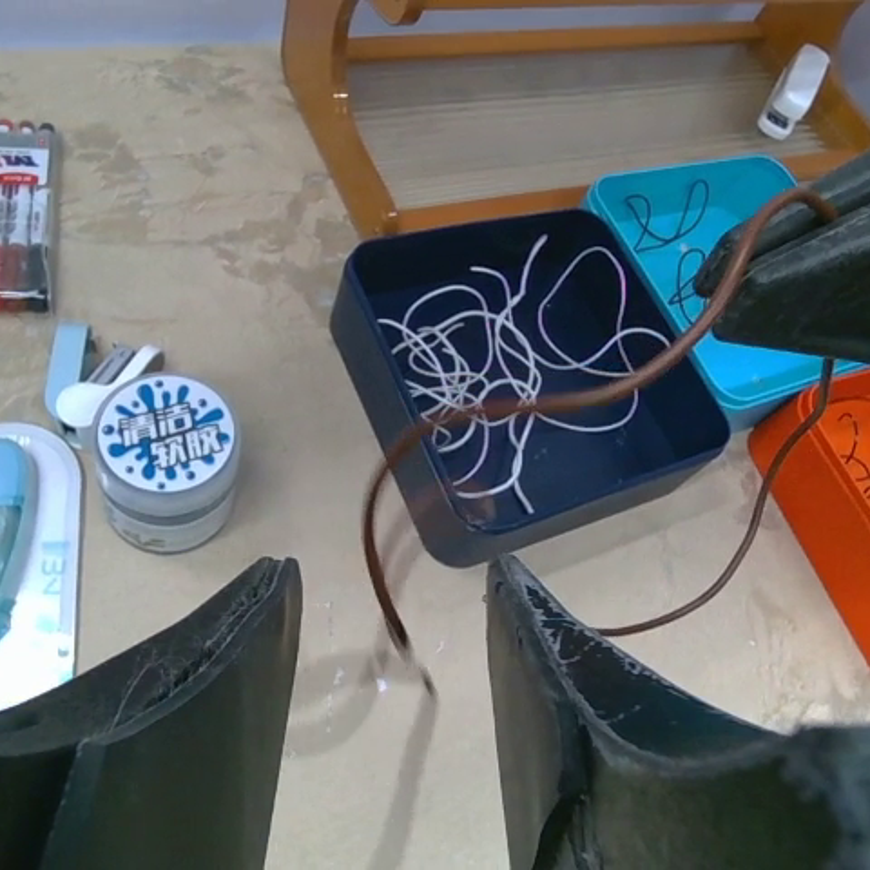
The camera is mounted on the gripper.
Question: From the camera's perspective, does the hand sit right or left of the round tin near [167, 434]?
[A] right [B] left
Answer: A

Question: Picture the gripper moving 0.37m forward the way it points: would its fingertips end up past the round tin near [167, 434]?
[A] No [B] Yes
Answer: B

